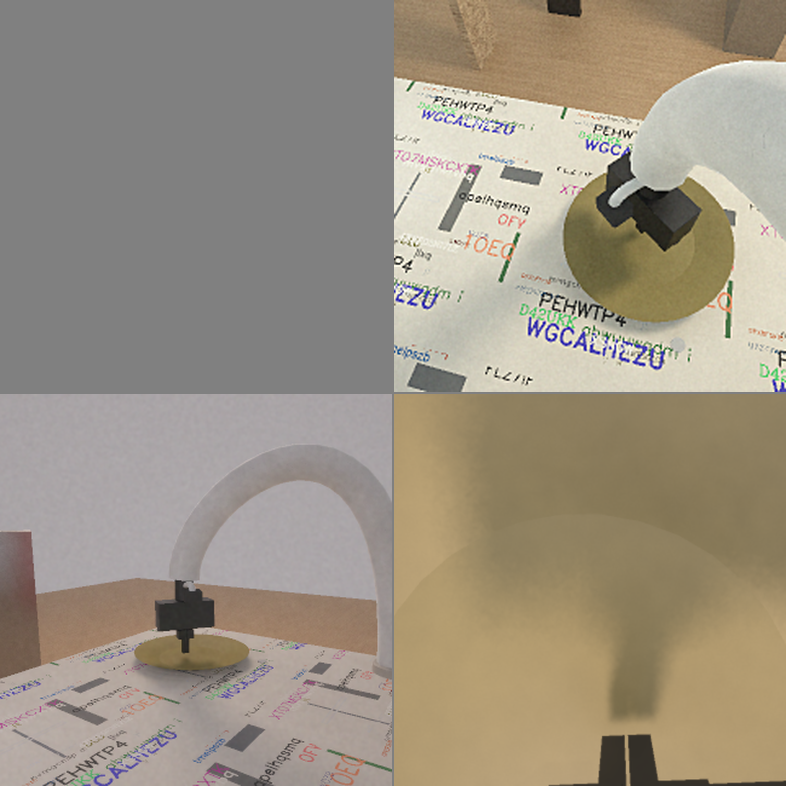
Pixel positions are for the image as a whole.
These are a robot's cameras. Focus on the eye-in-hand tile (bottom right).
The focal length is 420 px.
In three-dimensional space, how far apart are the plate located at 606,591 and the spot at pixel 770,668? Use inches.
2.5 inches
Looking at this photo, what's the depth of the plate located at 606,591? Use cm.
14.3 centimetres
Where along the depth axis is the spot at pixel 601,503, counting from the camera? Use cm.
14.0 centimetres
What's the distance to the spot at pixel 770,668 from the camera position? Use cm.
14.2 centimetres
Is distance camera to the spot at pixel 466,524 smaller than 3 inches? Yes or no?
No
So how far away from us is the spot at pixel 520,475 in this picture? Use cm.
13.8 centimetres
